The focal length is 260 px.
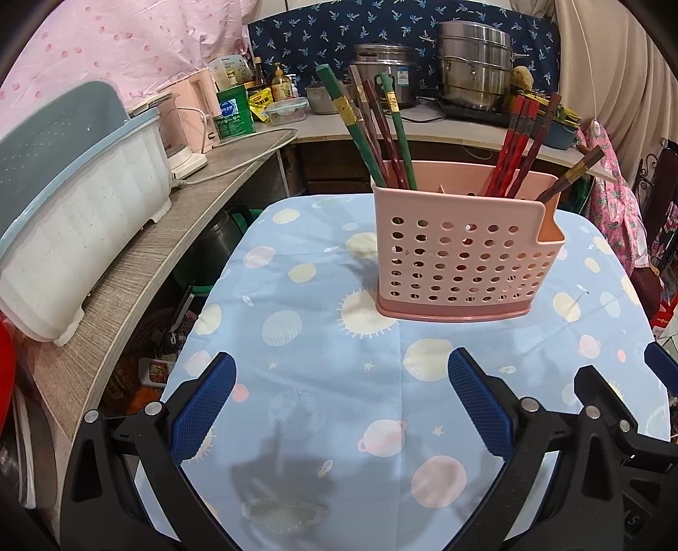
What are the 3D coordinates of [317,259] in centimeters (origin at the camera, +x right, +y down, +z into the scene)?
(-3.0, -2.1, 34.5)

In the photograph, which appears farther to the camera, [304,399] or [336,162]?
[336,162]

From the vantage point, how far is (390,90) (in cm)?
17.6

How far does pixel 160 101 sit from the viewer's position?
37.8 centimetres

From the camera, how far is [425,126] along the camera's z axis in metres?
0.62

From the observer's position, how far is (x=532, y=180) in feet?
0.62

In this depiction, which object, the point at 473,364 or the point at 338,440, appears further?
the point at 338,440

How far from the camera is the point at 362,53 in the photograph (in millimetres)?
667

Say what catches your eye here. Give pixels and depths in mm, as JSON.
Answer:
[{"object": "pink utensil holder", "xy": [462, 258], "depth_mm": 199}, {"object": "blue planet-print tablecloth", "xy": [321, 338], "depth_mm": 262}]

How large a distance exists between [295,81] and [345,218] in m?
1.08

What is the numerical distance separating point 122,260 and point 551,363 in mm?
589

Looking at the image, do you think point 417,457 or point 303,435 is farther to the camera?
point 303,435

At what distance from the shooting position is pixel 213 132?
0.61 m

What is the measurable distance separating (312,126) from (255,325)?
0.66 metres

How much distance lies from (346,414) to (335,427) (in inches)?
0.58

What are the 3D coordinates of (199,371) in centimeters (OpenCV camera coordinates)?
(-15.4, 10.7, 24.3)

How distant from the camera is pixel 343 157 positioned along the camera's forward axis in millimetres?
771

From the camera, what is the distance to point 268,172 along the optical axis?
2.249 ft
